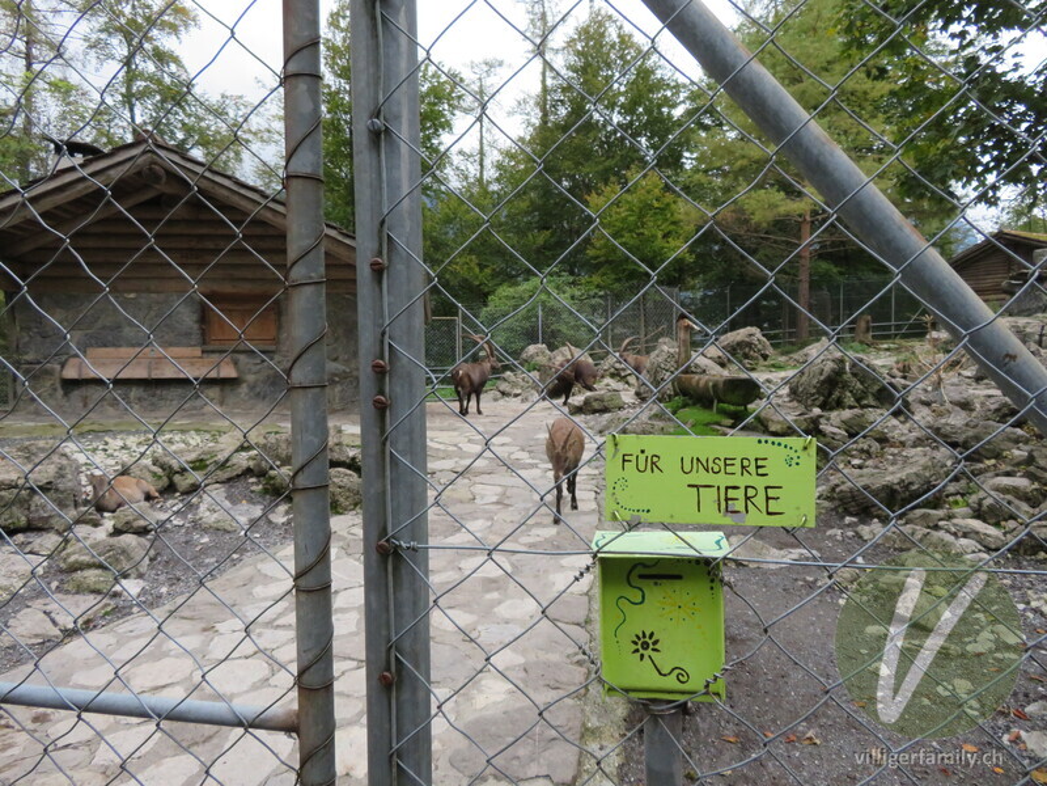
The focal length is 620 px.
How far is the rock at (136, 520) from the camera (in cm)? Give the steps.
Endpoints: (112, 526), (159, 514)
Physical span ≈ 34.0 cm
Span in the image = √((159 − 112)² + (526 − 514)²) = 49 px
Distance from the camera = focal length × physical span ÷ span in the image = 620 × 34.0 ÷ 49 = 430.2 cm
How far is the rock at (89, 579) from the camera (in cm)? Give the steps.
Endpoints: (65, 579), (116, 582)
Physical span ≈ 28.7 cm
Span in the image = √((116 − 65)² + (582 − 579)²) = 51 px
Distance from the camera = focal length × physical span ÷ span in the image = 620 × 28.7 ÷ 51 = 348.9 cm
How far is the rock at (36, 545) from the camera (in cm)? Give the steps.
Endpoints: (9, 540), (63, 540)
Physical span ≈ 35.4 cm
Span in the image = 63 − 9 = 54 px
Distance from the camera = focal length × physical span ÷ span in the image = 620 × 35.4 ÷ 54 = 406.4 cm
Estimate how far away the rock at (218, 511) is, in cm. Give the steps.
Endpoints: (197, 523), (238, 523)
Physical span ≈ 30.9 cm
Span in the image = 238 − 197 = 41 px
Distance from the camera = focal length × physical span ÷ span in the image = 620 × 30.9 ÷ 41 = 467.3 cm
